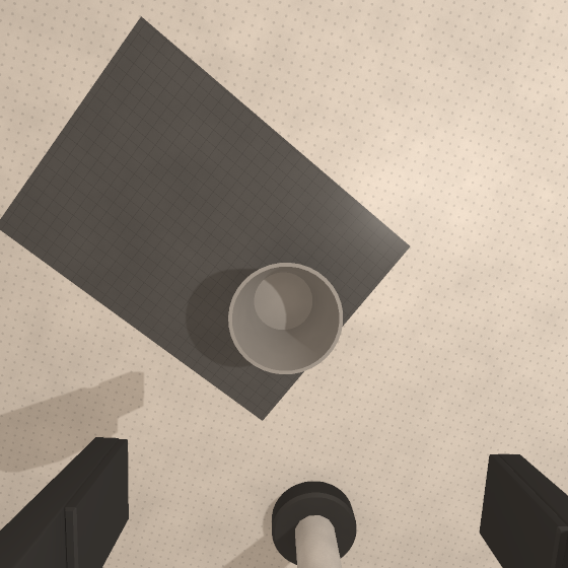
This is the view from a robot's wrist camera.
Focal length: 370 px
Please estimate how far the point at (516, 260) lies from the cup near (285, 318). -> roughly 0.238 metres
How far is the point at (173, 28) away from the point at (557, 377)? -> roughly 0.507 metres
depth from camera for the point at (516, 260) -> roughly 0.368 metres
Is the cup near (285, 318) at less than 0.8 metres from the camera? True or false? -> true
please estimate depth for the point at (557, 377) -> roughly 0.389 metres
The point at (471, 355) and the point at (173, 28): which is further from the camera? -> the point at (471, 355)
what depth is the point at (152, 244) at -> roughly 0.354 metres
